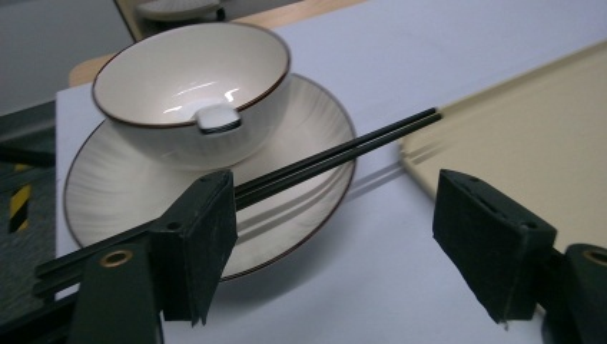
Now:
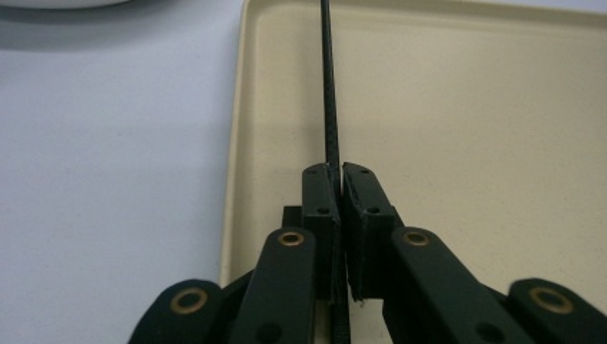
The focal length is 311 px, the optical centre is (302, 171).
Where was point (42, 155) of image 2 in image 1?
out of view
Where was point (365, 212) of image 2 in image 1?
on the gripper
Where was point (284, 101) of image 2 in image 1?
hidden
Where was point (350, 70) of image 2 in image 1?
[513, 179]
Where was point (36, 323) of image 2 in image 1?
out of view
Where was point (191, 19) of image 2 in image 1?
[362, 186]
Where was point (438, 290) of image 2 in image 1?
on the gripper
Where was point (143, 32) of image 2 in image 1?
[345, 218]
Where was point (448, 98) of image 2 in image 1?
[590, 169]
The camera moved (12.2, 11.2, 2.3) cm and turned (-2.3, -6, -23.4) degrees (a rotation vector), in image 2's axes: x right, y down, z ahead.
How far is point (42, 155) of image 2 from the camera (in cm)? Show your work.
In image 1: out of view, so can't triangulate
Depth ≈ 11.6 cm
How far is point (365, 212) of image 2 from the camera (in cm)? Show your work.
In image 1: it moves with the camera, so can't triangulate
Depth ≈ 7.3 cm
